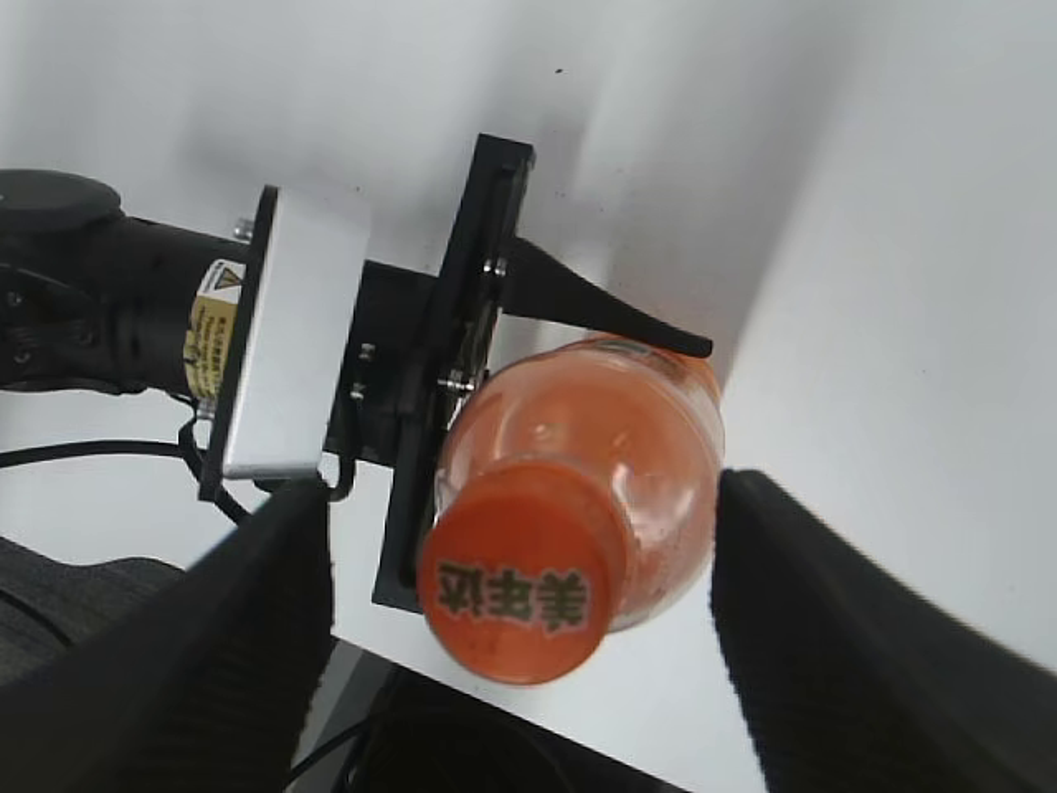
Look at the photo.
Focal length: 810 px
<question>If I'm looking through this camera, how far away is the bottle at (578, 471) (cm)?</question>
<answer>Maybe 12.6cm.</answer>
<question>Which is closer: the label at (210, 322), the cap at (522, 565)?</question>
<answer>The nearer one is the cap.</answer>
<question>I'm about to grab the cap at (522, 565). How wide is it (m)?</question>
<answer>Roughly 0.028m.</answer>
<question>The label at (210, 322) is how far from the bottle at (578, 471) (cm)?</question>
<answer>About 16.6cm.</answer>
